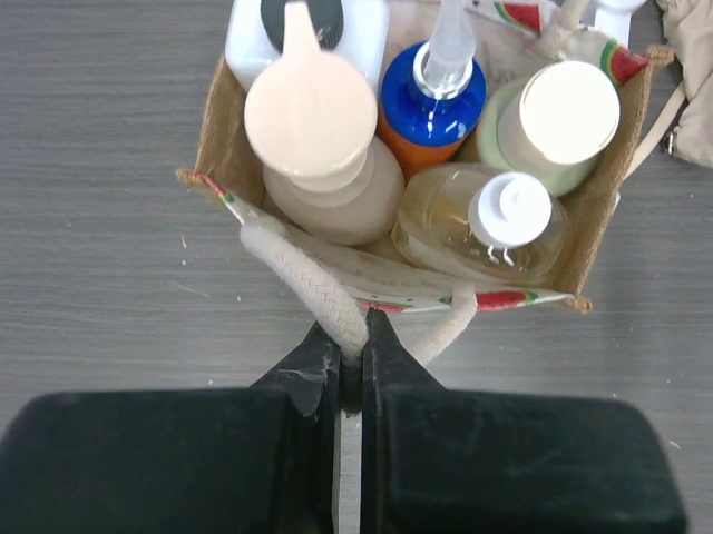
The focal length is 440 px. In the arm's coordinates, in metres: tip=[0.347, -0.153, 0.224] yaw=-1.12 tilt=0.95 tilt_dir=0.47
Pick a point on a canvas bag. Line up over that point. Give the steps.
Canvas bag: pixel (520, 36)
Where the gripper would land: (358, 308)
Offset right in the picture ≈ 0.090 m
Offset up in the picture ≈ 0.151 m
Picture right, in the arm's axes = (cos(yaw), sin(yaw)) = (cos(-1.12), sin(-1.12)) = (0.436, -0.900)
Picture up, in the arm's axes = (-sin(yaw), cos(yaw)) = (0.900, 0.436)
Move = offset right · picture right + offset up · picture up = 0.090 · (0.436, -0.900) + 0.151 · (0.900, 0.436) = (0.175, -0.015) m
Target = tip + move = (0.347, -0.153) + (0.175, -0.015) = (0.522, -0.168) m
Length of the move = √(0.175² + (-0.015)²) = 0.176 m
Lined up to begin with (within 0.02 m)? 0.176 ≥ 0.02, so no
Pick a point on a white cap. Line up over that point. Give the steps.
White cap: pixel (510, 210)
Where the gripper would land: (358, 308)
Offset right in the picture ≈ 0.063 m
Offset up in the picture ≈ 0.042 m
Picture right, in the arm's axes = (cos(yaw), sin(yaw)) = (cos(-1.12), sin(-1.12)) = (0.436, -0.900)
Picture up, in the arm's axes = (-sin(yaw), cos(yaw)) = (0.900, 0.436)
Move = offset right · picture right + offset up · picture up = 0.063 · (0.436, -0.900) + 0.042 · (0.900, 0.436) = (0.065, -0.038) m
Target = tip + move = (0.347, -0.153) + (0.065, -0.038) = (0.412, -0.191) m
Length of the move = √(0.065² + (-0.038)²) = 0.075 m
Lined up to begin with (within 0.02 m)? 0.075 ≥ 0.02, so no
